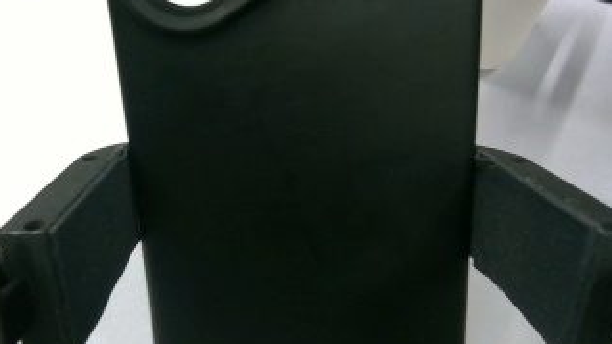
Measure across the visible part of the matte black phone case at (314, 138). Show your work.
True size ≈ 7.1 cm
Edge pixels: (129, 138), (472, 138)
Size in the image = 472 - 129 = 343 px
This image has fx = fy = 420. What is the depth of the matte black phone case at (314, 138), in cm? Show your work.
Depth = focal length × true size / size in the image = 420 × 7.1 / 343 = 8.7 cm
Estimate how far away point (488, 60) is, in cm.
24.1
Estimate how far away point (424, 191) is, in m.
0.09
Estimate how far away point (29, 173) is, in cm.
22.1
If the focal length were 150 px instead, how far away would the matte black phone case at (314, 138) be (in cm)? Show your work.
Depth = focal length × true size / size in the image = 150 × 7.1 / 343 = 3.1 cm
